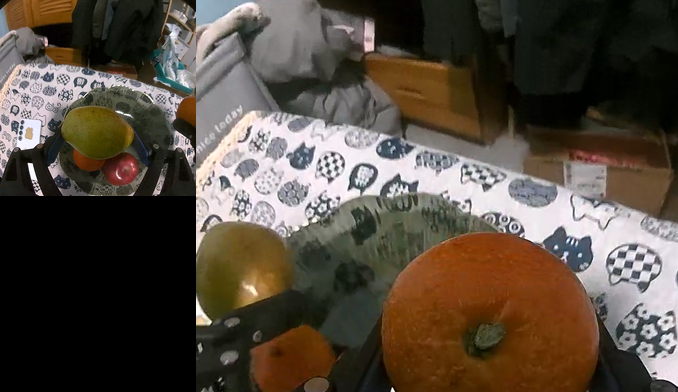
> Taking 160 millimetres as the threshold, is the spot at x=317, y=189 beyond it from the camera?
Yes
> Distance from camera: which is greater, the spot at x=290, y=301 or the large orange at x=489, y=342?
The spot at x=290, y=301
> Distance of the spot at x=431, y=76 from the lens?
~760 millimetres
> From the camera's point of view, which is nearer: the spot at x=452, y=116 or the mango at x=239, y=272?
The mango at x=239, y=272
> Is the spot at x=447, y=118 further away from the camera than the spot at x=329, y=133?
Yes
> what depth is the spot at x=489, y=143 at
~846 millimetres
